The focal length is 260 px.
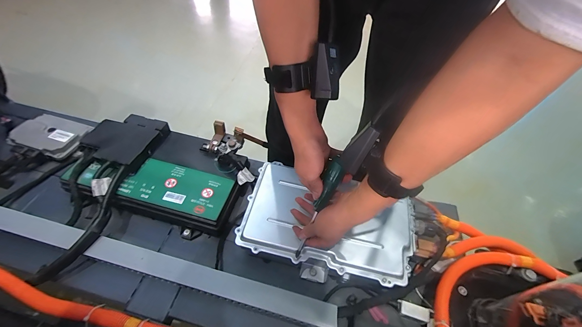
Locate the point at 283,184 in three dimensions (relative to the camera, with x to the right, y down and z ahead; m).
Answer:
(-0.016, 0.044, 0.553)

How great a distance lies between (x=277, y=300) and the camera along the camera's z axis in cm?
46.3

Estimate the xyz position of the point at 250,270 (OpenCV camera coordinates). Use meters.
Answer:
(-0.080, 0.213, 0.525)

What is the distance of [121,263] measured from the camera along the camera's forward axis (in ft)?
1.587

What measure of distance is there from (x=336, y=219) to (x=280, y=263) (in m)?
0.214

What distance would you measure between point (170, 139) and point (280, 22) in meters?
0.436

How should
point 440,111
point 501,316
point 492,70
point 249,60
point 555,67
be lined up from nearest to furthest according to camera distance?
point 555,67, point 492,70, point 440,111, point 501,316, point 249,60

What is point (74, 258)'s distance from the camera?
1.547ft

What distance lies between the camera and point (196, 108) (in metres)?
1.213

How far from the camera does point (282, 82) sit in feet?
1.151

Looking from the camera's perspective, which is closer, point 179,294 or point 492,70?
point 492,70

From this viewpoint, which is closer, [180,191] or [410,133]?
[410,133]

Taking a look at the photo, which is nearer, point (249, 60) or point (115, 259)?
point (115, 259)

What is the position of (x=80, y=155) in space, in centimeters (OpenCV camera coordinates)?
(-51.5, -2.0, 64.5)

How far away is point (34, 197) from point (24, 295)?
0.255 metres

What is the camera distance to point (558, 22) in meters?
0.165

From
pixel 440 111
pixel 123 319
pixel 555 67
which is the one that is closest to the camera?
pixel 555 67

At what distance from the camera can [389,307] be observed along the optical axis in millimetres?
465

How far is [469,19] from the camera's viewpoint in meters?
0.390

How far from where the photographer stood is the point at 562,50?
18.3 centimetres

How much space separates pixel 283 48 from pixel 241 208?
1.232ft

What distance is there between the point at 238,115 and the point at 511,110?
1.149 m

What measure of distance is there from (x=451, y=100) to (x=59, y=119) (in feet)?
2.862
